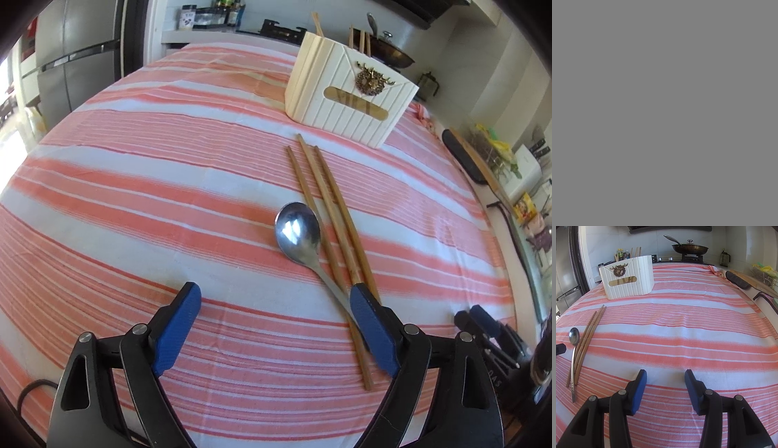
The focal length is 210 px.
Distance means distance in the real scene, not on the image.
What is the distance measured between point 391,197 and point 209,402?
0.26 meters

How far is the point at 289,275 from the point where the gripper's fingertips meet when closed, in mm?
14

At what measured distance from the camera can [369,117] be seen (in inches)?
9.36

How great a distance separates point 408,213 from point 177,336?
252mm

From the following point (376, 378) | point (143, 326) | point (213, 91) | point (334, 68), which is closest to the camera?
point (143, 326)

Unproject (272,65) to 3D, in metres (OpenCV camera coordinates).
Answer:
(-0.004, -0.395, 0.409)

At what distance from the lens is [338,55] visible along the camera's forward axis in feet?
0.57

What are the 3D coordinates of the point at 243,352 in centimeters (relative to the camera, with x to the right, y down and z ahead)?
(-1.7, 6.9, 10.3)

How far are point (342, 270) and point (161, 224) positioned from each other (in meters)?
0.13

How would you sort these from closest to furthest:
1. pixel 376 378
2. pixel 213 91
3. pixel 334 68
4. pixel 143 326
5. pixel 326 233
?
pixel 143 326 → pixel 376 378 → pixel 326 233 → pixel 334 68 → pixel 213 91

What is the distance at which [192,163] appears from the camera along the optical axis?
0.560 ft

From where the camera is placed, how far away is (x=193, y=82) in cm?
26.6

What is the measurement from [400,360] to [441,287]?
0.575ft

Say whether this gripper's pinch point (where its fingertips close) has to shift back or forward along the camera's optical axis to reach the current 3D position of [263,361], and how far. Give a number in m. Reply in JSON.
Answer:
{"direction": "back", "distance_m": 0.028}

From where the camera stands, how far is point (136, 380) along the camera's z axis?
41mm

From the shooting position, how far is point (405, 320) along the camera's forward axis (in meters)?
0.14

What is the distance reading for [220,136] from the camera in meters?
0.20

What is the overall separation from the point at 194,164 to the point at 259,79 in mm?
273

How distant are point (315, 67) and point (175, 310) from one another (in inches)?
10.43

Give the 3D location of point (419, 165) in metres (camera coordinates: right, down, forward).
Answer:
(0.265, -0.115, 0.310)

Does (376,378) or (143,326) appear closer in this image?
(143,326)

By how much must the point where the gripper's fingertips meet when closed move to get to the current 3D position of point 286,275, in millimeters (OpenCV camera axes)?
(8, -3, 7)

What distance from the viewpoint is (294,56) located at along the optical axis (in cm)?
47.9

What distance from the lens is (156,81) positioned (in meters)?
0.26

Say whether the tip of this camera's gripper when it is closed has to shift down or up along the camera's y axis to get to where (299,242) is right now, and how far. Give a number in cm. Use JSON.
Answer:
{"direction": "up", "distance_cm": 2.6}

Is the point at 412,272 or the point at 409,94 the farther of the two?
the point at 409,94

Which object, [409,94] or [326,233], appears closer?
[326,233]
